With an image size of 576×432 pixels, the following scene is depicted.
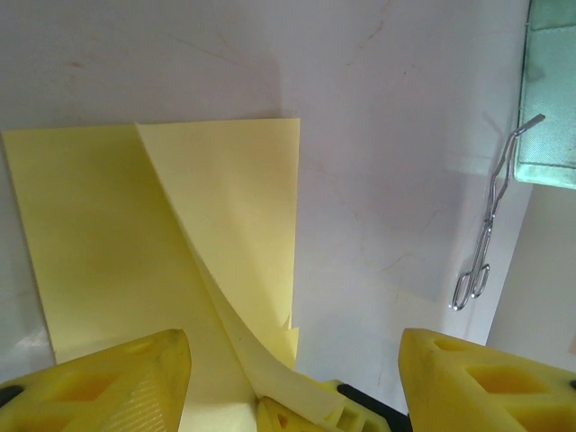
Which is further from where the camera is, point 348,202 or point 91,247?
point 348,202

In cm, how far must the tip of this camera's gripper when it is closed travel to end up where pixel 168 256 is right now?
5.4

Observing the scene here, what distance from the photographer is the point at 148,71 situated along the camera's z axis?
0.331 ft

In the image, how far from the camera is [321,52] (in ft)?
0.492

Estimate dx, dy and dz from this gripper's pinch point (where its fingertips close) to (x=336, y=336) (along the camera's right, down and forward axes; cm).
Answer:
(2.8, 4.0, 12.5)

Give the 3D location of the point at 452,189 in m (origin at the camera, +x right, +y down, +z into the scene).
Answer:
(0.143, -0.023, 0.308)

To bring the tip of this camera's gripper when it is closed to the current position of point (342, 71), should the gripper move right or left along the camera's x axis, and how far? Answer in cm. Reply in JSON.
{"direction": "right", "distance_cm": 2.3}

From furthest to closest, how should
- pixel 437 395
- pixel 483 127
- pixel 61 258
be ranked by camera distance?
pixel 483 127 > pixel 61 258 > pixel 437 395

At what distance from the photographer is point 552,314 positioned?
611 mm

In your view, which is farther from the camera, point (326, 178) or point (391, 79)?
point (391, 79)

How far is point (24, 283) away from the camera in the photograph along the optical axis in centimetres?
9.1

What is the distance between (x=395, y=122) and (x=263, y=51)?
0.109 metres

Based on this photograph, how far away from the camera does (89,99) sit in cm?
9.2

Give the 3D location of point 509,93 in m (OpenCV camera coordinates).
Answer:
(0.233, -0.129, 0.369)

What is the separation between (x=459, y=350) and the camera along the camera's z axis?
0.077 m

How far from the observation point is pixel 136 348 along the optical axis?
0.080 m

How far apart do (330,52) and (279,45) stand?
0.031 m

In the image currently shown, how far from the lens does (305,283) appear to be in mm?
181

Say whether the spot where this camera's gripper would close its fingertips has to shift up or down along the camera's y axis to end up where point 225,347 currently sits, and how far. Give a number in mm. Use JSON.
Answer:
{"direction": "down", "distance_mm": 22}

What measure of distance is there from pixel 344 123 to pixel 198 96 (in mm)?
82

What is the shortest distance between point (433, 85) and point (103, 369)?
24.1 centimetres

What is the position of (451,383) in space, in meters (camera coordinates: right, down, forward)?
(0.030, 0.031, 0.065)

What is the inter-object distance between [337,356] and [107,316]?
0.519 feet

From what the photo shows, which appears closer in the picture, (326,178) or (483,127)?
(326,178)

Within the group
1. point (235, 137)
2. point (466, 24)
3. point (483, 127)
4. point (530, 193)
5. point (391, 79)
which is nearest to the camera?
point (235, 137)

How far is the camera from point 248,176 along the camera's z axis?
137 mm

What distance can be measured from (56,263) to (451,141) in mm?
276
